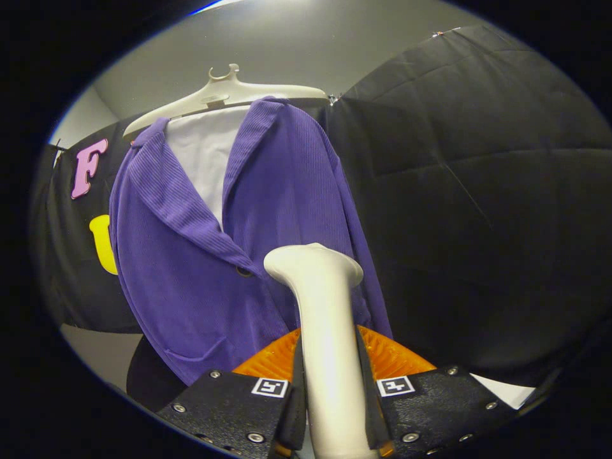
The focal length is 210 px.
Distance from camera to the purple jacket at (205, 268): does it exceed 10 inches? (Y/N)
N.

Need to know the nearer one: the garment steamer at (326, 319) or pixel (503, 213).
The garment steamer at (326, 319).

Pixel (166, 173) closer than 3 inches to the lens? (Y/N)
N.

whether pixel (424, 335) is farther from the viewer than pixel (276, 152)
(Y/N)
Y.

